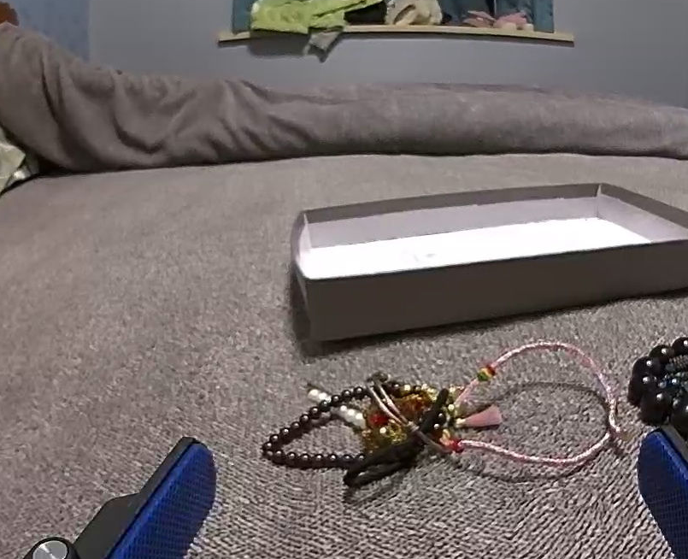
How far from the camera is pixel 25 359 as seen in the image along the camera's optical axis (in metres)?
0.293

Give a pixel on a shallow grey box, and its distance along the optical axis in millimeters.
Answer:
(514, 284), 282 millimeters

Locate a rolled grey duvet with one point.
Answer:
[344, 121]

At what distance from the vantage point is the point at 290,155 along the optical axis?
914 mm

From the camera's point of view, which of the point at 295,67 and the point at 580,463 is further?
the point at 295,67

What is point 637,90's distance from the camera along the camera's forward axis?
221.2 centimetres

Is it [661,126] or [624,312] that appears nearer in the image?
[624,312]

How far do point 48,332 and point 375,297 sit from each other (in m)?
0.234

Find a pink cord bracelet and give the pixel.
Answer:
(446, 420)

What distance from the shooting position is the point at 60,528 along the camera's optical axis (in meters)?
0.163

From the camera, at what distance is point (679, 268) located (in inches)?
11.46

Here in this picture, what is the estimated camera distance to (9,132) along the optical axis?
3.008 ft

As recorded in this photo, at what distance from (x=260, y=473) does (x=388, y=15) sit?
250.4cm

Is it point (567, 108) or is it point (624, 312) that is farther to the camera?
point (567, 108)

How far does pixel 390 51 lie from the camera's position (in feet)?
7.286

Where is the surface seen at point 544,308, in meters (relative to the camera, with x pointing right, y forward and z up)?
(0.117, 0.291, -0.017)

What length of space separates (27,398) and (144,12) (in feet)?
7.822

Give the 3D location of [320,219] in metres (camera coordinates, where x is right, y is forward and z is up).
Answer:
(-0.020, 0.451, 0.051)

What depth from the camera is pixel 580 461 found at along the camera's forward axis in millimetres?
173

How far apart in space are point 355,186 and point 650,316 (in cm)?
46.6
